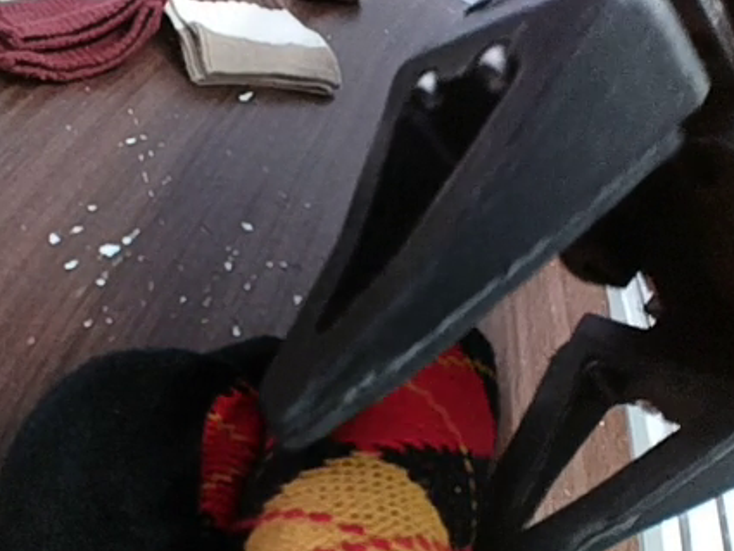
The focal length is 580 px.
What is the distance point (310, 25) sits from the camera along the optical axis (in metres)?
0.302

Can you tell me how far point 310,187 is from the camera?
0.202 metres

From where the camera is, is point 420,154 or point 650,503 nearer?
point 650,503

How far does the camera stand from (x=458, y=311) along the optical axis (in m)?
0.075

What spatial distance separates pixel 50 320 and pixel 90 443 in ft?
0.160

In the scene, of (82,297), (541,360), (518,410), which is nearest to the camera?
(82,297)

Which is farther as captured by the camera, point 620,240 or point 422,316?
point 620,240

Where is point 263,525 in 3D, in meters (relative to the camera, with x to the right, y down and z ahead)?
(-0.014, 0.035, 0.075)

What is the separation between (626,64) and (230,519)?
90 mm

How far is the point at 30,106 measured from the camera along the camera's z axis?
0.164 meters

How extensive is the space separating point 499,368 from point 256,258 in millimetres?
85

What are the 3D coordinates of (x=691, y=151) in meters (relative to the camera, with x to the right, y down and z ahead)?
(0.046, -0.018, 0.073)

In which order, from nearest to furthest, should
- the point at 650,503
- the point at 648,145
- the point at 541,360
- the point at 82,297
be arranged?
the point at 648,145, the point at 650,503, the point at 82,297, the point at 541,360

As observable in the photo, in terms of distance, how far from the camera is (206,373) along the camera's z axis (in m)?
0.104

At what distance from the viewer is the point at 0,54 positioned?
6.36 inches

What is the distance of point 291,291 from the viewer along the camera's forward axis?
16.5 cm

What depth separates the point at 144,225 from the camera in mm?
155

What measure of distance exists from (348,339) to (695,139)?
2.22 inches

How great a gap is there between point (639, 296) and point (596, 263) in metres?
0.174

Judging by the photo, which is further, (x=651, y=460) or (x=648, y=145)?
(x=651, y=460)

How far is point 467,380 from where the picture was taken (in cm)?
10.0

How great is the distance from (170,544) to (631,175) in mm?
88

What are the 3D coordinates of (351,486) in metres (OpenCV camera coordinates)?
(-0.002, 0.029, 0.077)
